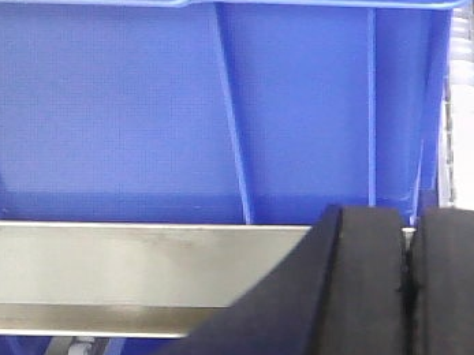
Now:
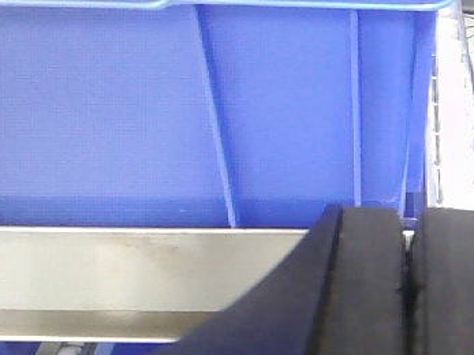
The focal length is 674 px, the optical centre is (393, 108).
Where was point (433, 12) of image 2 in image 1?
[448, 11]
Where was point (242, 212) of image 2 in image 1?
[257, 208]
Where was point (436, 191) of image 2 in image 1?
[448, 190]
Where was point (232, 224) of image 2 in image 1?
[247, 220]
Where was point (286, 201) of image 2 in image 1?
[300, 198]
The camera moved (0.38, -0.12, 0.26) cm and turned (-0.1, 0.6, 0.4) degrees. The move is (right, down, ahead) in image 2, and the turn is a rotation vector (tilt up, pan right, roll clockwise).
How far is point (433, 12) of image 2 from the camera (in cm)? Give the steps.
Match in image 1: (448, 11)
Lens distortion: small
Without the rotation = (448, 11) rotated by (0.1, -0.6, -0.4) degrees = (440, 10)
Shift in x = 440 - 433 = 7 px, too small to triangulate
Depth: about 28.8 cm
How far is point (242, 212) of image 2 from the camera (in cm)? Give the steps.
Match in image 1: (257, 208)
Lens distortion: small
Without the rotation = (257, 208) rotated by (0.1, -0.6, -0.4) degrees = (250, 208)
Shift in x = 250 - 242 = 8 px, too small to triangulate
Depth: about 35.5 cm
